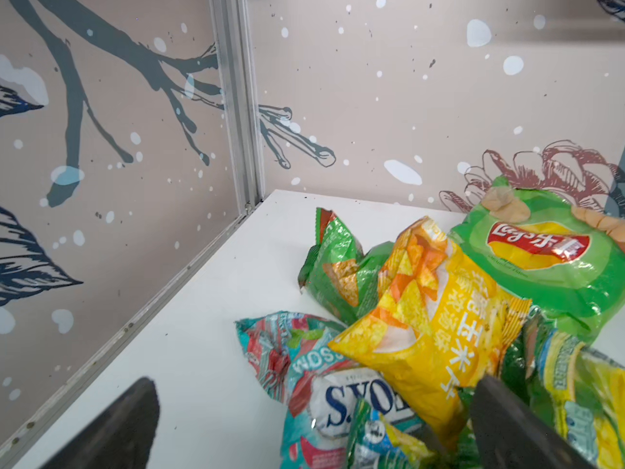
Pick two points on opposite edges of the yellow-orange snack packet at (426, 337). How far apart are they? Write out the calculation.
Physical span: about 10.5 cm
Opposite edges: (389, 384), (482, 271)
Span in pixels = sqrt((482 - 389)^2 + (384 - 271)^2) = 146 px
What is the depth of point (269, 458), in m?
0.228
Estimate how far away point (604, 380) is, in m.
0.192
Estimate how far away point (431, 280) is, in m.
0.223
